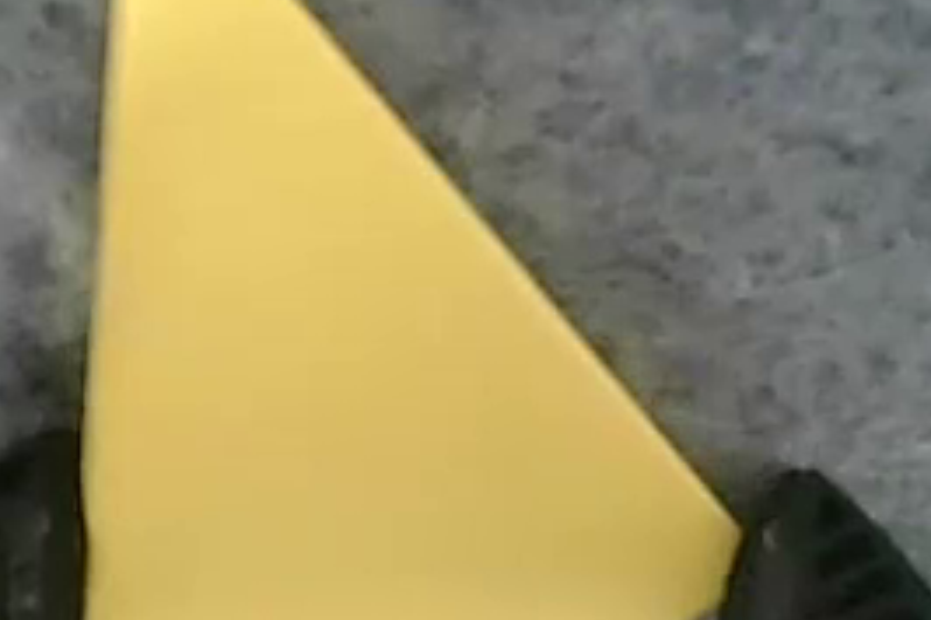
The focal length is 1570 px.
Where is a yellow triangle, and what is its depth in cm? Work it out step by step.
Position in the image: (393, 527)
Endpoints: (87, 447), (702, 483)
Apparent span = sqrt((702 - 87)^2 + (483 - 447)^2) = 616 px
Actual span ≈ 4.5 cm
Depth = focal length * actual span / apparent span = 1570 * 4.5 / 616 = 11.5 cm
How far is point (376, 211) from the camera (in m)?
0.107
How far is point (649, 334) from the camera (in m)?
0.114
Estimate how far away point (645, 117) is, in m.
0.109
